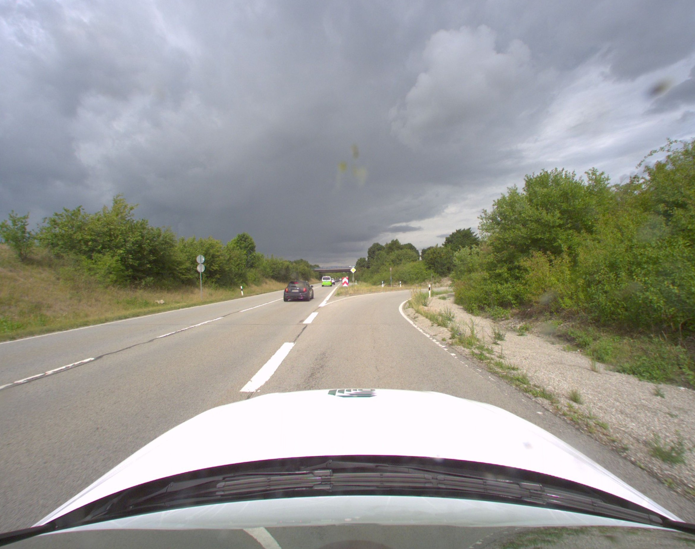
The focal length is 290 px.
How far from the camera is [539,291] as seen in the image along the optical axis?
365 inches

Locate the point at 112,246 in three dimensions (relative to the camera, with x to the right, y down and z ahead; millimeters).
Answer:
(-15118, -1772, 18633)

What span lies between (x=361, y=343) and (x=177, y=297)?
20372 mm

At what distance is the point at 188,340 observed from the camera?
24.2ft

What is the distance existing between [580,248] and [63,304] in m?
20.9

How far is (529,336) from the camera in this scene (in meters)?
8.16

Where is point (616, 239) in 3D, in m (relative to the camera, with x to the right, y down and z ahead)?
(8.05, -1.04, 8.65)

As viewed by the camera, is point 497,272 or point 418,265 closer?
point 497,272

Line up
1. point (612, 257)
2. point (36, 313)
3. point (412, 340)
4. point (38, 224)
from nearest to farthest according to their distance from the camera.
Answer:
point (412, 340), point (612, 257), point (36, 313), point (38, 224)

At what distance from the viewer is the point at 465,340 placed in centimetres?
647

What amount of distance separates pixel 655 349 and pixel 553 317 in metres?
3.45

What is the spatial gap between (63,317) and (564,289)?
19.3 metres

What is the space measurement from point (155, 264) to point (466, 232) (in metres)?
55.7

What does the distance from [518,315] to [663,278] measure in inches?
179

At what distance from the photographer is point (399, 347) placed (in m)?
6.23

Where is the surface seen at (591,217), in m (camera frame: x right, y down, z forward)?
(8.99, -2.06, 10.69)

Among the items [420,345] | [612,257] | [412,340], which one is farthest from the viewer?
[612,257]

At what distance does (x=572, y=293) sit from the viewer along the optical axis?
872 centimetres

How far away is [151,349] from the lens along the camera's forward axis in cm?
630

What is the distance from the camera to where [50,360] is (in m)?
5.57

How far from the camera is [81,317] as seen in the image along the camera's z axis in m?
13.0

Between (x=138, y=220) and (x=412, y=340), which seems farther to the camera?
(x=138, y=220)

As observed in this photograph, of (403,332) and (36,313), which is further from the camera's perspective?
(36,313)
